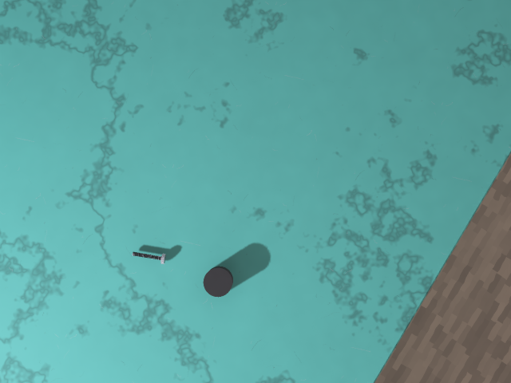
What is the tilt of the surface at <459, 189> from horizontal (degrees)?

0

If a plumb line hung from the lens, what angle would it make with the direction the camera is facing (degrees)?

4

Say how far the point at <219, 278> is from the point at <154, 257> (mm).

81

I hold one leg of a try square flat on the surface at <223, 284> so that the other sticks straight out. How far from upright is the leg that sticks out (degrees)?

0

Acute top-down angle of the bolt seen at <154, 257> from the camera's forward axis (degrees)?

81

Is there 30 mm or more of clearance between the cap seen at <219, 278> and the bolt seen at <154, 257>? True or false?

True.

